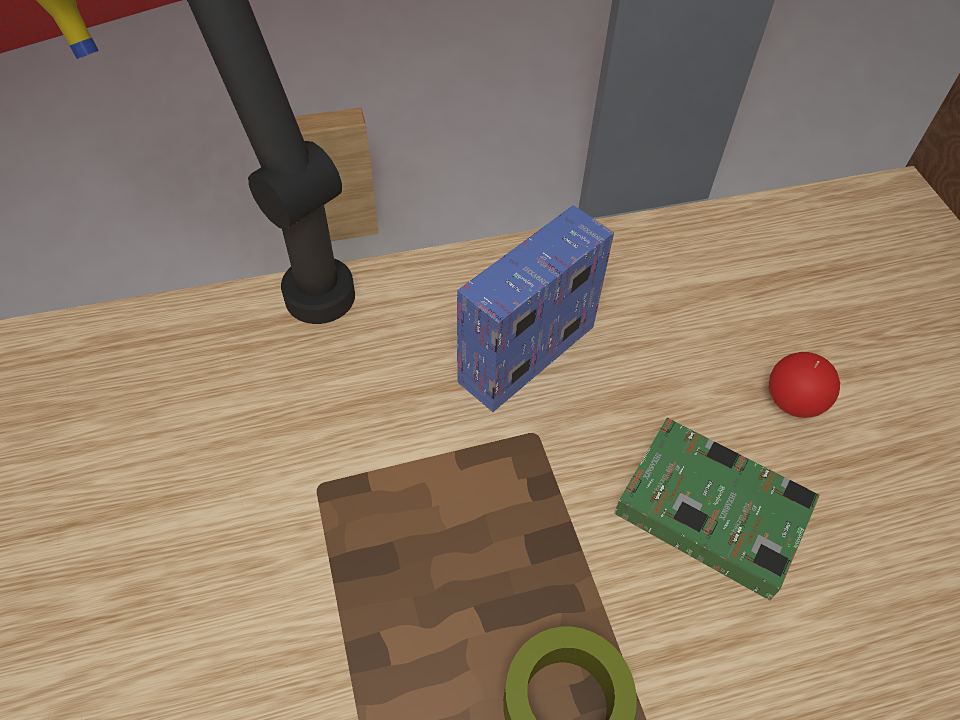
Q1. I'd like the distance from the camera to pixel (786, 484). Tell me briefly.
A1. About 83.4 cm.

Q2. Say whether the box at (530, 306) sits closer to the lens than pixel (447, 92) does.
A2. Yes.

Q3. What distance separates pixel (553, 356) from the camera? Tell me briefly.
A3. 94.9 cm from the camera.

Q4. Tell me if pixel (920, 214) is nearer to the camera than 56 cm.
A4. No.

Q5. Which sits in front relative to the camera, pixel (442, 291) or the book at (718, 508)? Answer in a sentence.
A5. The nearer one is the book at (718, 508).

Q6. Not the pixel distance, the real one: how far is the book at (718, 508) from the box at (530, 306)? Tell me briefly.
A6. ~28.2 cm

